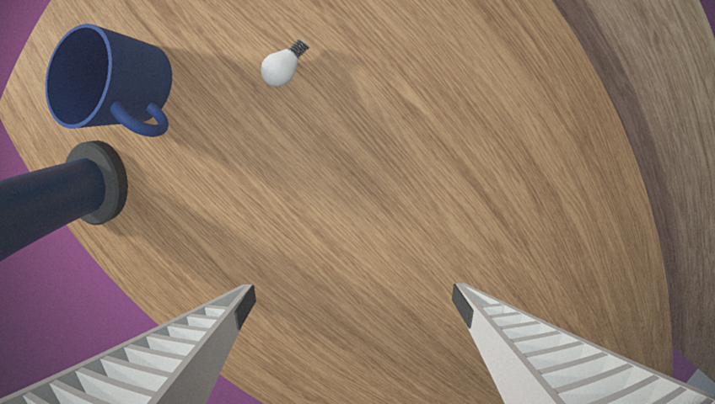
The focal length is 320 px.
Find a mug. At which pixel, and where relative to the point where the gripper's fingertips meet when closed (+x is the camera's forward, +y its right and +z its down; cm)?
(125,86), offset (7.9, -17.1, -11.7)

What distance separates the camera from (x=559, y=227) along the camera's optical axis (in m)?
0.315

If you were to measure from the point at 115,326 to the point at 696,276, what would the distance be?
196.9 cm

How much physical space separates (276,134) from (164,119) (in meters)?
0.101

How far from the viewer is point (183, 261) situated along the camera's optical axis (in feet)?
0.968

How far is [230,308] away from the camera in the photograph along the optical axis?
0.268ft

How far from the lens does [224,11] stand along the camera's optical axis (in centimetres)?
23.8

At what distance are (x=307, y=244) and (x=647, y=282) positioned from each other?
53.6cm

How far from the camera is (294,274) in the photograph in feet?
1.004

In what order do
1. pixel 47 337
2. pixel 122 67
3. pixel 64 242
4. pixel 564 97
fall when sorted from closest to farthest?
pixel 122 67
pixel 564 97
pixel 64 242
pixel 47 337

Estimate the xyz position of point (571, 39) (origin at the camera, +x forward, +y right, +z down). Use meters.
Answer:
(0.261, 0.233, -0.177)

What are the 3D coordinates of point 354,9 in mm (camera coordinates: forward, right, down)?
(247, -3, -171)

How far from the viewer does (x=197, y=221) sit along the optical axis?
0.286 meters

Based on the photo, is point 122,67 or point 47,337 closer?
point 122,67

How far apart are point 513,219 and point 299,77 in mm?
254

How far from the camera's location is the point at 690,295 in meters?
0.459

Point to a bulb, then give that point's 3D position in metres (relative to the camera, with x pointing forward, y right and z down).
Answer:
(282, 64), at (0.230, -0.059, -0.109)

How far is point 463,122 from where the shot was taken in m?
0.279

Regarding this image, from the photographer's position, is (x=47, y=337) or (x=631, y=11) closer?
(x=631, y=11)
